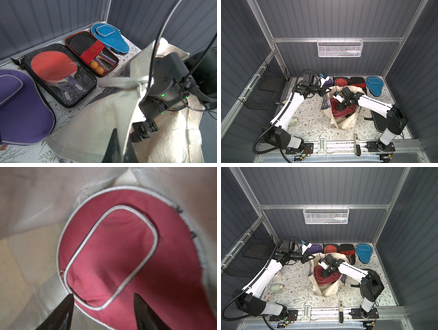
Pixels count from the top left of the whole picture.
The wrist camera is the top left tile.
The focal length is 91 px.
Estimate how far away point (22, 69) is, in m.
0.352
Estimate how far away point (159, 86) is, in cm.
13.8
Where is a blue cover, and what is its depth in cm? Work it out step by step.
Location: (109, 36)
Edges: (96, 23), (127, 52)
Size in pixels = √((127 - 96)² + (52 - 23)²) = 42 px
Actual size ≈ 28.9 cm
Distance = focal length × actual size / size in pixels = 91 × 28.9 / 42 = 62.6 cm
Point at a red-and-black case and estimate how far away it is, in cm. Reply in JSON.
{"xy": [92, 52], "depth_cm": 47.7}
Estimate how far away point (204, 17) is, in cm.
47.2
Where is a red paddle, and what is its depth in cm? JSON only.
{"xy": [57, 70], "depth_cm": 37.5}
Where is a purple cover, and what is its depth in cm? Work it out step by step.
Location: (17, 105)
Edges: (22, 71), (22, 145)
Size in pixels = 145 - 71 = 74 px
Actual size ≈ 23.2 cm
Distance = focal length × actual size / size in pixels = 91 × 23.2 / 74 = 28.5 cm
